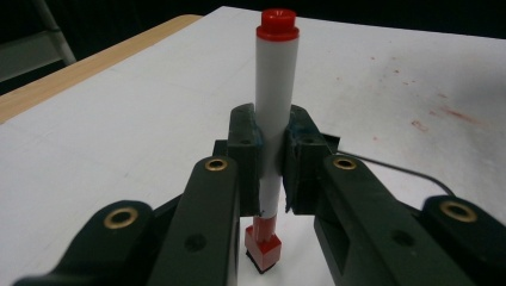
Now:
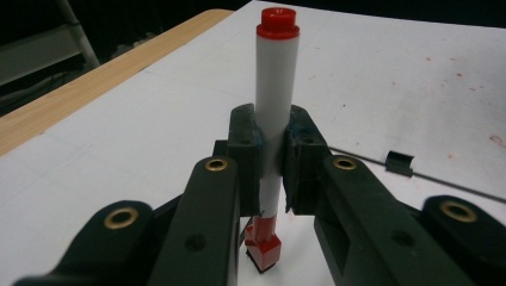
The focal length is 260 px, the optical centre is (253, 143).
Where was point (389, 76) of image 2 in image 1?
[335, 73]
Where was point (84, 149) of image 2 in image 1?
[43, 137]
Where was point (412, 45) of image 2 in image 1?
[361, 47]
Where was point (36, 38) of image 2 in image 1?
[13, 44]
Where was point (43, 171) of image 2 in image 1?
[1, 156]
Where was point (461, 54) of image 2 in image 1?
[402, 54]
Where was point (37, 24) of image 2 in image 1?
[15, 29]
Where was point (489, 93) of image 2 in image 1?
[419, 86]
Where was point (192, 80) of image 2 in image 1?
[155, 77]
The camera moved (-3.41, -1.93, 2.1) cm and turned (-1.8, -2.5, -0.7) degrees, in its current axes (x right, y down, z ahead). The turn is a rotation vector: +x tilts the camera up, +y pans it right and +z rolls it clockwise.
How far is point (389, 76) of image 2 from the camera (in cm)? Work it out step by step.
Match in image 1: (335, 73)
Lens distortion: small
With the camera's turn undone = (335, 73) rotated by (1.8, 2.5, 0.7) degrees = (349, 64)
Disparity in x = 349 − 389 = -40 px
Pixels from centre = 349 − 253 = 96 px
Depth = (focal length × move right − pixels from centre × move ahead) ÷ disparity = (260 × (-3.41) − 96 × 2.1) ÷ (-40) = (-886.6 − 201.6) ÷ (-40) = -1088.2 ÷ (-40) = 27.2 cm
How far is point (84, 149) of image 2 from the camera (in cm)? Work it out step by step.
Match in image 1: (43, 137)
Lens distortion: small
With the camera's turn undone = (43, 137) rotated by (1.8, 2.5, 0.7) degrees = (61, 127)
Disparity in x = 61 − 84 = -23 px
Pixels from centre = 61 − 253 = -192 px
Depth = (focal length × move right − pixels from centre × move ahead) ÷ disparity = (260 × (-3.41) − (-192) × 2.1) ÷ (-23) = (-886.6 − (-403.2)) ÷ (-23) = -483.4 ÷ (-23) = 21.0 cm
